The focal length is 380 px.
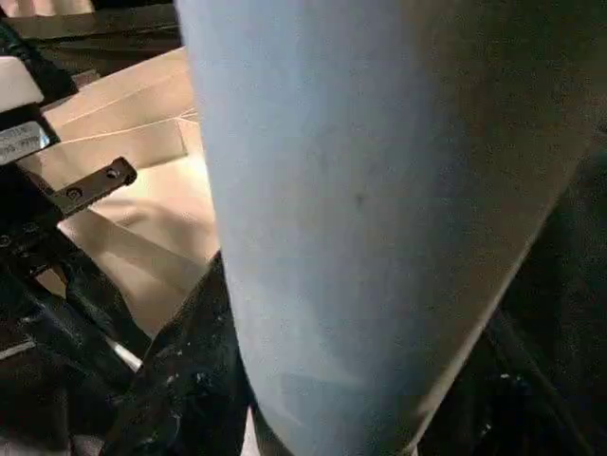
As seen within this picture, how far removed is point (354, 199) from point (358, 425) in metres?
0.05

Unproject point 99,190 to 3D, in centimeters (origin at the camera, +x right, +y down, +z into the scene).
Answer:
(-11.1, -2.2, 20.2)

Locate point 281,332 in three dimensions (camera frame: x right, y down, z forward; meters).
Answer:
(-0.004, 0.016, 0.060)

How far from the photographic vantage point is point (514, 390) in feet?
0.20

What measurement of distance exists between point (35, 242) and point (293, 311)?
0.17m

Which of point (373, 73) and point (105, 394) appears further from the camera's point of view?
point (105, 394)

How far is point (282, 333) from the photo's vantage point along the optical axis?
0.197 feet

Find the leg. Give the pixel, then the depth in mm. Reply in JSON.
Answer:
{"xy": [360, 209], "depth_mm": 45}

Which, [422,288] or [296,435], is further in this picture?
[296,435]

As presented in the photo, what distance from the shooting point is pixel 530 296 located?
22.7 centimetres

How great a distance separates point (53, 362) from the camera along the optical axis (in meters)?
0.18

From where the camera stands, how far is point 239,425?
0.07 metres

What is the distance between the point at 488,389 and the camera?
6.5 cm

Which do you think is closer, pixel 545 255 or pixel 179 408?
pixel 179 408

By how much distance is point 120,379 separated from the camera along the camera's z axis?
17.3cm

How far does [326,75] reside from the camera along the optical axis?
3.7 cm

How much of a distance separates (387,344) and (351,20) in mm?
44

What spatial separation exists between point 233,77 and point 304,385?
50 millimetres
